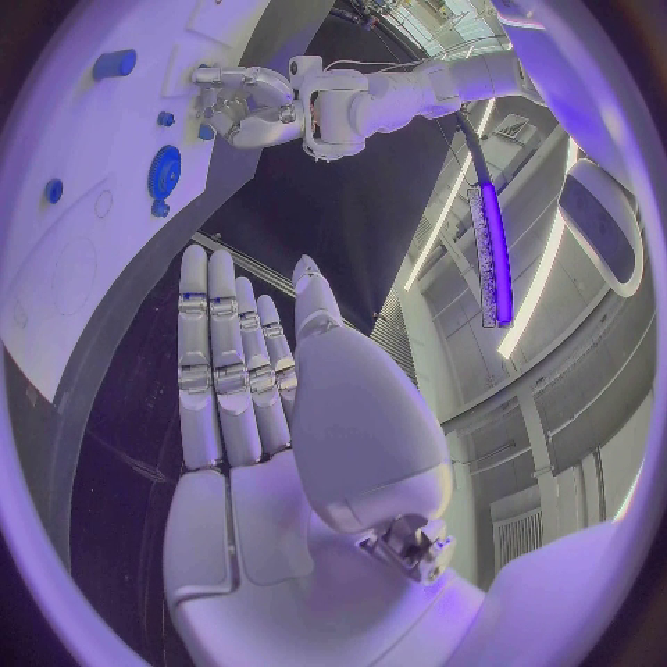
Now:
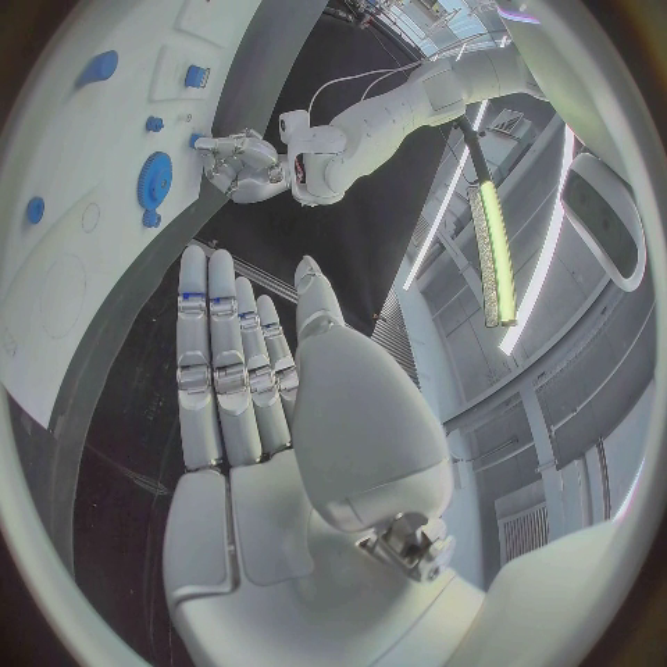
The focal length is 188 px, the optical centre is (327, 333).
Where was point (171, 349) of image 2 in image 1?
[172, 340]
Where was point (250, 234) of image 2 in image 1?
[253, 229]
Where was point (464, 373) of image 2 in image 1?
[463, 375]
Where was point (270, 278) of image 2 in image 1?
[271, 273]
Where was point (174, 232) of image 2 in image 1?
[181, 223]
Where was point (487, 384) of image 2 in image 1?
[485, 387]
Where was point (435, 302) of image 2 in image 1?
[436, 303]
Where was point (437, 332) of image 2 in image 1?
[436, 334]
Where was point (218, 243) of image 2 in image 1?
[221, 237]
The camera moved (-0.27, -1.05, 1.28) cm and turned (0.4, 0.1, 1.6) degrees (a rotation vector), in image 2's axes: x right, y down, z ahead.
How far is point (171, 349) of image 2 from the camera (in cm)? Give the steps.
Same point in image 1: (172, 340)
Lens distortion: too large to triangulate
Estimated depth ~ 67.1 cm
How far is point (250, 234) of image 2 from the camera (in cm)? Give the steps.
Same point in image 1: (253, 229)
Lens distortion: too large to triangulate
Estimated depth ~ 103.0 cm
